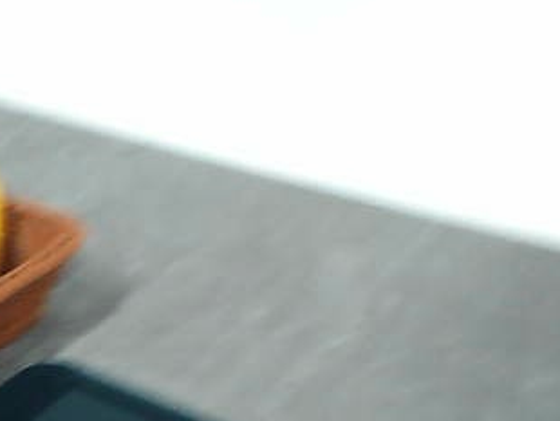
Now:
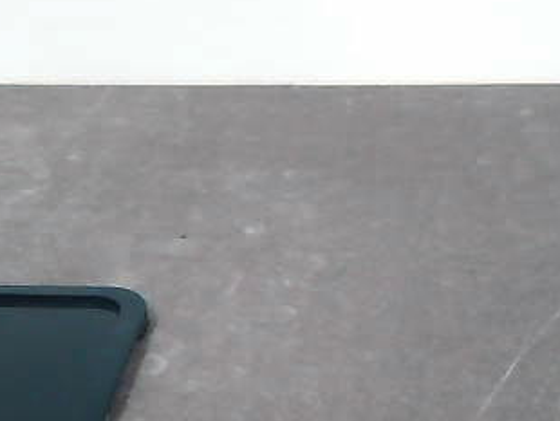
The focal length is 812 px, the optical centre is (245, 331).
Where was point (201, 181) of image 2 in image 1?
[502, 372]
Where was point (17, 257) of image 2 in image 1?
[319, 420]
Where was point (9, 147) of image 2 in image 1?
[332, 277]
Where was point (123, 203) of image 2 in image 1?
[423, 379]
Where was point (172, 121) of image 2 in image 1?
[487, 282]
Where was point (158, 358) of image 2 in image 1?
out of view
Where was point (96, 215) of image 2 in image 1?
[396, 388]
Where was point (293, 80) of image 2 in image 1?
out of view
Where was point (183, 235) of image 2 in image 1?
out of view
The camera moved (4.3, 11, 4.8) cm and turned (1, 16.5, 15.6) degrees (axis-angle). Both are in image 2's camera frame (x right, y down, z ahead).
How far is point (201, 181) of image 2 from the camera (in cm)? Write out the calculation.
In image 1: (502, 372)
Lens distortion: small
Corrected for the turn = (502, 372) rotated by (-1, -16.5, -15.6) degrees = (266, 347)
Disparity in y = 347 - 181 = 166 px
Pixels from centre = 347 - 331 = 16 px
Depth = (focal length × move down - pixels from centre × move ahead) / disparity = (812 × 11 - 16 × 4.8) / 166 = (8932 - 76.8) / 166 = 8855.2 / 166 = 53.3 cm
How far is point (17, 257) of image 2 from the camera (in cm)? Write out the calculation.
In image 1: (319, 420)
Lens distortion: small
Corrected for the turn = (319, 420) rotated by (-1, -16.5, -15.6) degrees = (109, 444)
Disparity in y = 444 - 257 = 187 px
Pixels from centre = 444 - 331 = 113 px
Depth = (focal length × move down - pixels from centre × move ahead) / disparity = (812 × 11 - 113 × 4.8) / 187 = (8932 - 542.4) / 187 = 8389.6 / 187 = 44.9 cm
